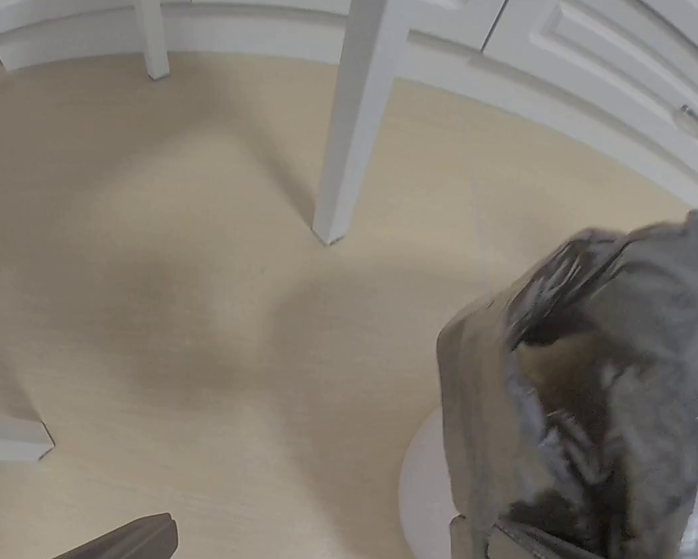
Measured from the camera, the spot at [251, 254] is 13 in away.
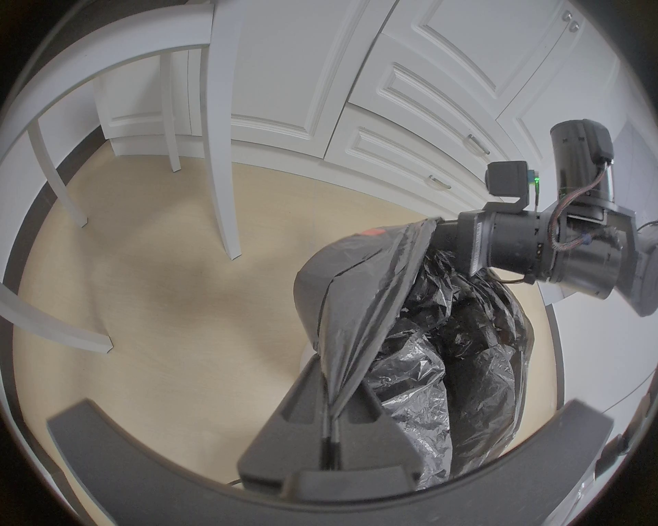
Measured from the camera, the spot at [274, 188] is 19 in away.
